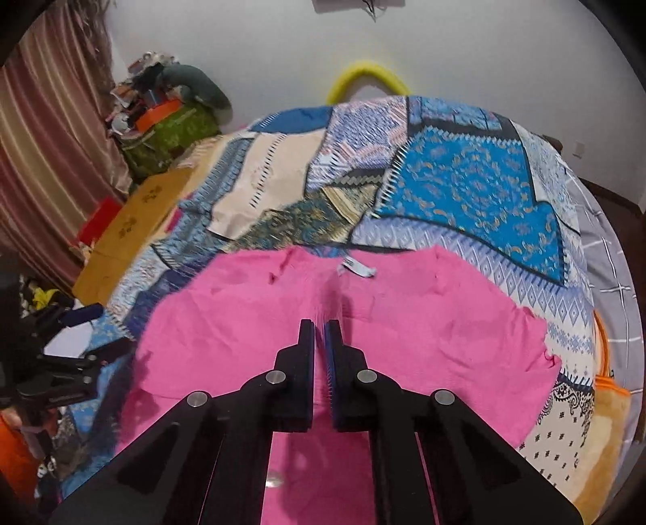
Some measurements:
The scene depth at the surface at 157,324 is 23.2 cm.
Of the surface at 130,143 and the surface at 462,219, the shallower in depth is the surface at 462,219.
From where the picture was taken, the surface at 370,81 is about 93.7 cm away.
